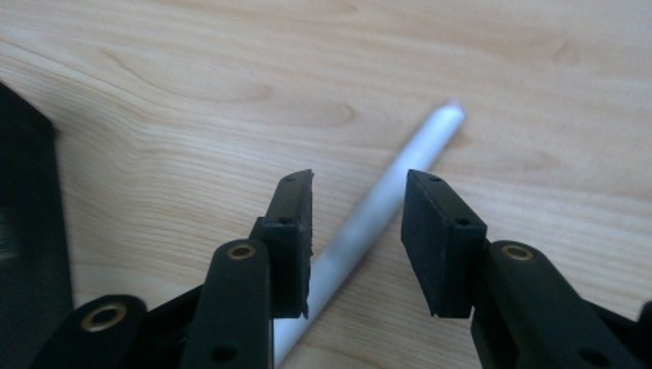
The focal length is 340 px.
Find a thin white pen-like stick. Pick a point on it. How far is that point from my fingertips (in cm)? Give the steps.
Where the fingertips would meet: at (351, 203), depth ≈ 11.2 cm
Thin white pen-like stick: at (363, 226), depth ≈ 12.8 cm
Ahead = object depth − fingertip depth = 12.8 − 11.2 = 1.6 cm
Right of the fingertips ≈ 0.6 cm
Down from the fingertips ≈ 1.0 cm
Straight-line distance = √(ahead² + right² + down²) = √(1.6² + 0.6² + 1.0²) = 2.0 cm
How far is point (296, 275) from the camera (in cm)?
7.7
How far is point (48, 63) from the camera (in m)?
0.18
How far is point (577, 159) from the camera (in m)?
0.14
